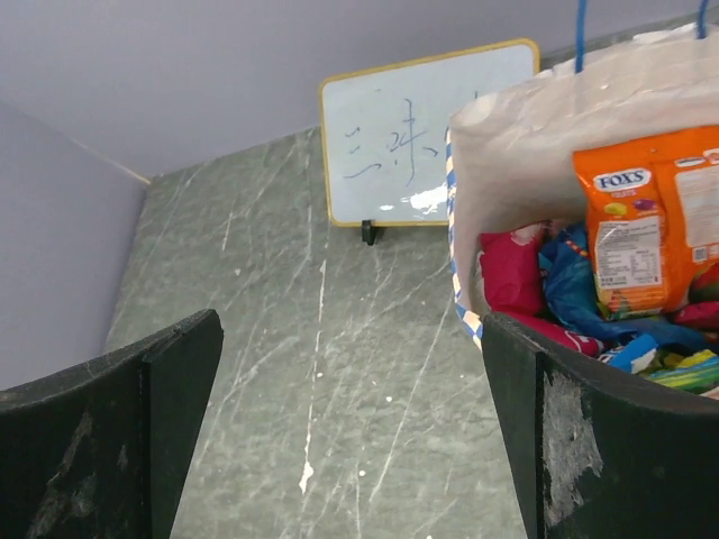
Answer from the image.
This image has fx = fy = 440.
From the blue packet at [573, 286] to the yellow-green packet at [691, 371] it is 0.108 meters.
From the pink-red packet at [511, 275] to the surface at [184, 113] it is 0.682 meters.
From the surface at [212, 69] to the surface at [185, 417] it is 0.714 meters.
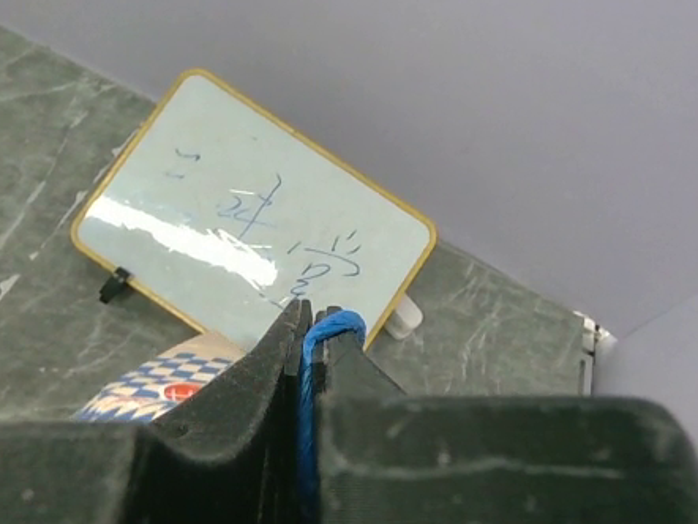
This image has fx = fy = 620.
From the surface at [24, 67] to the surface at [308, 177] it is 0.379 meters.
From the surface at [81, 294] to the surface at [394, 308] it is 0.300 meters.
From the surface at [682, 27] to the surface at [681, 157] it is 0.135 meters.
